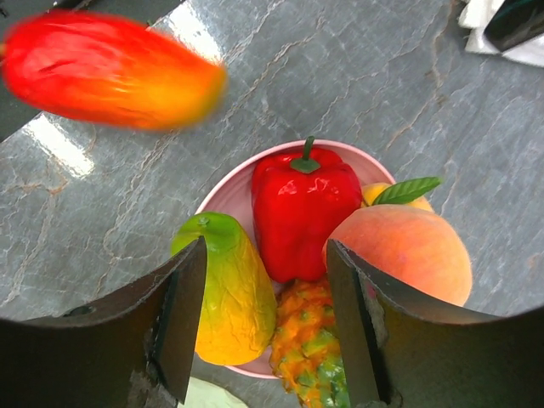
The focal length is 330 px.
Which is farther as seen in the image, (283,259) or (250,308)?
(283,259)

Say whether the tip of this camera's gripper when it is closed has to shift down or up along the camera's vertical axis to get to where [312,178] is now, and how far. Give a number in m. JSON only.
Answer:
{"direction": "up", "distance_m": 0.037}

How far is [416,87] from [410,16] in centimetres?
5.7

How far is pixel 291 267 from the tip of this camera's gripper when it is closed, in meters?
0.081

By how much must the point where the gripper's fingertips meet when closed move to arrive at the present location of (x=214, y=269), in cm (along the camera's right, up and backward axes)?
(-2.9, -1.5, -3.5)

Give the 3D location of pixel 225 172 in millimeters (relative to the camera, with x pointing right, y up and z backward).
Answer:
(-34, 24, -251)

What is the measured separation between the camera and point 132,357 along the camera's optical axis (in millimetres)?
71

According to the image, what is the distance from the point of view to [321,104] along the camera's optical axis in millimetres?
264

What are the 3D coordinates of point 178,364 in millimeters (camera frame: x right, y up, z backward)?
(-29, -51, -106)

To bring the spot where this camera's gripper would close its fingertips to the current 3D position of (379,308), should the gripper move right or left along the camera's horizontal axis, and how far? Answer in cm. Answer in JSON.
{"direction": "right", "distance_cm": 2.9}

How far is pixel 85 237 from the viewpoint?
228mm

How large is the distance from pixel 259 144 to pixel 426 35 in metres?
0.175

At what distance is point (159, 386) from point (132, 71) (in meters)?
0.154

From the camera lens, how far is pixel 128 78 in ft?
0.574

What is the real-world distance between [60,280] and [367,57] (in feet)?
0.937

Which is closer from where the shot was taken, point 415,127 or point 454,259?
point 454,259

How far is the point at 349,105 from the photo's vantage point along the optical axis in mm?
272

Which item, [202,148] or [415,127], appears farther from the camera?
[415,127]

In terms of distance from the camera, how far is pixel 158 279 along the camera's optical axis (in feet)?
0.331

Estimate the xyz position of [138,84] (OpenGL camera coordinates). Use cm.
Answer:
(-7.1, 6.5, -17.8)

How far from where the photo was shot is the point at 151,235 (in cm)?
24.3

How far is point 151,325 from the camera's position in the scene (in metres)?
0.082

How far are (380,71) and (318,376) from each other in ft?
0.773

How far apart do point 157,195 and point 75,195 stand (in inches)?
2.07

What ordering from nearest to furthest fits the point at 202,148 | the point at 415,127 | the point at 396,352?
the point at 396,352 → the point at 202,148 → the point at 415,127

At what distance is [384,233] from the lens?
162 mm

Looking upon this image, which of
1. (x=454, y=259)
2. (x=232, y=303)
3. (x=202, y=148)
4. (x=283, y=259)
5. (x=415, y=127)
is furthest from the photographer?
(x=415, y=127)
